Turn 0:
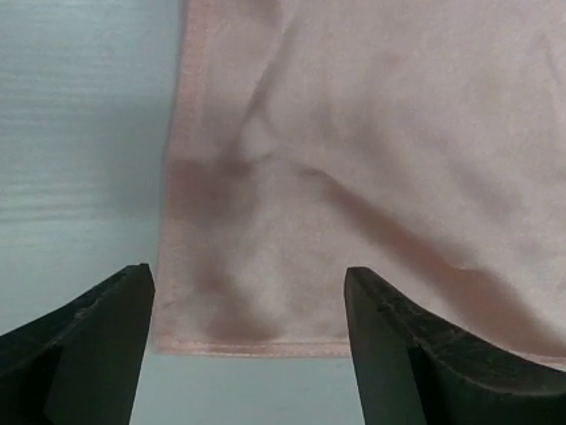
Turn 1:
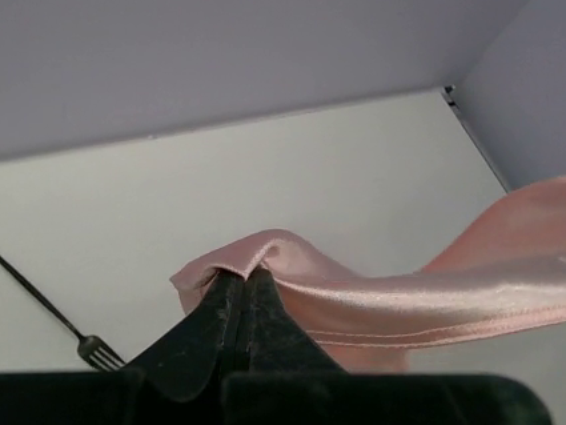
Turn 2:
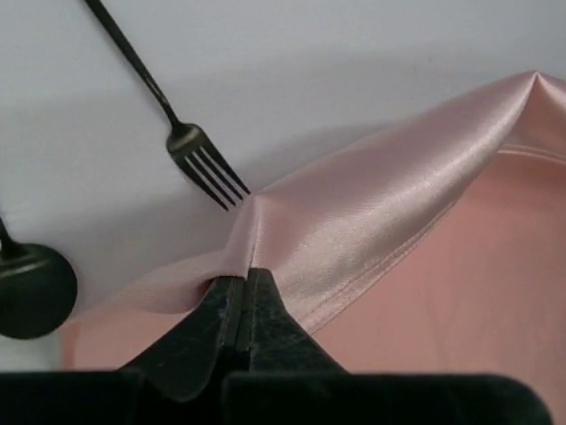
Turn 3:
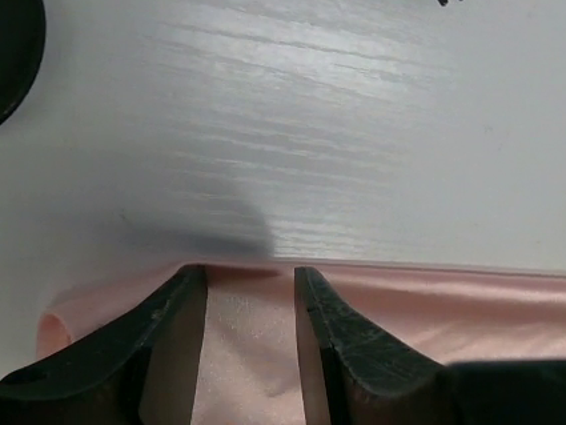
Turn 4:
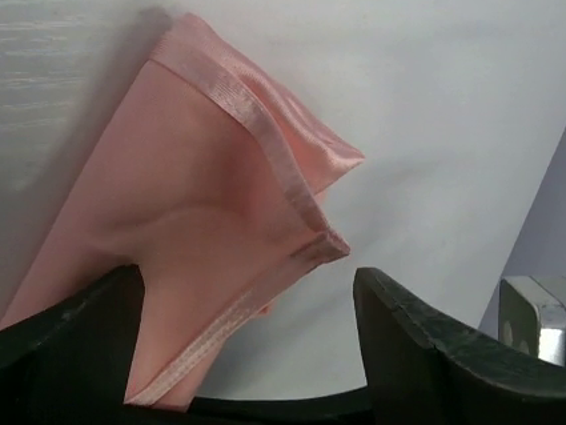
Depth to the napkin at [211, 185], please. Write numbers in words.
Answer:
fifteen centimetres
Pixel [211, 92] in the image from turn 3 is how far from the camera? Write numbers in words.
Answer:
fourteen centimetres
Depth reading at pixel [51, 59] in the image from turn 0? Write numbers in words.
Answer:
sixteen centimetres
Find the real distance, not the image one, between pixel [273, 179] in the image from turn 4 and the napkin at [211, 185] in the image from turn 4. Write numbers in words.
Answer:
two centimetres
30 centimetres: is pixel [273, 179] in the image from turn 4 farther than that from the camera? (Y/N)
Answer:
N
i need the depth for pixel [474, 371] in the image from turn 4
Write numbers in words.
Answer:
seven centimetres
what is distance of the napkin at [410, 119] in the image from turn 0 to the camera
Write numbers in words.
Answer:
nineteen centimetres
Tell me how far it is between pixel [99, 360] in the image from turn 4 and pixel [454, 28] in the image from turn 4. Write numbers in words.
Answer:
twenty-three centimetres
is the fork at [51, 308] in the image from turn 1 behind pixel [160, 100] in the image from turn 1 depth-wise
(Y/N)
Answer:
N
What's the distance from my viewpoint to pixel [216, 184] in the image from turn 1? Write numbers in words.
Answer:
sixty-eight centimetres
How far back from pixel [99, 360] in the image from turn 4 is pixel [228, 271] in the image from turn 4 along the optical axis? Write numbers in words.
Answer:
six centimetres
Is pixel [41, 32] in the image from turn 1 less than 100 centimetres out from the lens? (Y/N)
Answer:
Y
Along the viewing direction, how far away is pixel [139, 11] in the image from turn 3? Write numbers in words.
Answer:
twelve centimetres
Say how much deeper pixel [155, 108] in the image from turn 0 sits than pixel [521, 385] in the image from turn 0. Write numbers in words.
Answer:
eleven centimetres
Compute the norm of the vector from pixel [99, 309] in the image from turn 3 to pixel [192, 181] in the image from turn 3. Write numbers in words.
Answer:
four centimetres
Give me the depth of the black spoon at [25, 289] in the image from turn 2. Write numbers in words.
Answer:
twenty-seven centimetres
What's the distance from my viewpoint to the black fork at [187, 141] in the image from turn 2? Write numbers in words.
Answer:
thirty-two centimetres
